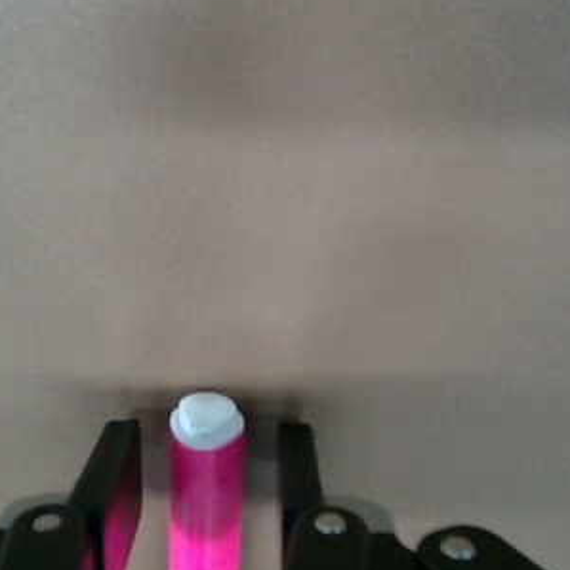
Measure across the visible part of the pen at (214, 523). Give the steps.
True size ≈ 1.4 cm
Edge pixels: (170, 523), (243, 524)
Size in the image = √((243 - 170)² + (524 - 523)²) = 73 px
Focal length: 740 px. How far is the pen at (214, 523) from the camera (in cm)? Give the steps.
Depth = focal length · true size / size in the image = 740 · 1.4 / 73 = 14.2 cm
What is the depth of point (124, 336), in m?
0.152
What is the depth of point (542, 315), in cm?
14.4
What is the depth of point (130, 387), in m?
0.156
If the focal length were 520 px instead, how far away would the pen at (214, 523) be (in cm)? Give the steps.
Depth = focal length · true size / size in the image = 520 · 1.4 / 73 = 10.0 cm
